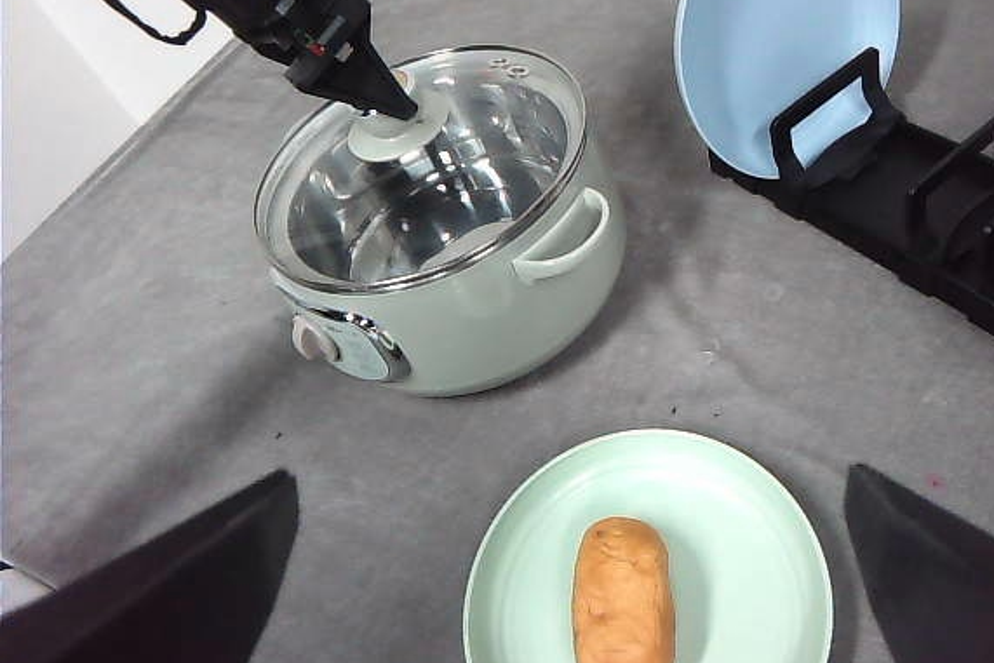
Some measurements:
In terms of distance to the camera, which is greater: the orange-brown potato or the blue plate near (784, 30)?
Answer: blue plate
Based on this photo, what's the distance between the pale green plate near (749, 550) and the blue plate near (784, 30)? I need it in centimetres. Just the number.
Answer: 37.3
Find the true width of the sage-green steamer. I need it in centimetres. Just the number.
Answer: 22.6
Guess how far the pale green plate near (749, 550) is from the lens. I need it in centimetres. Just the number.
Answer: 43.9
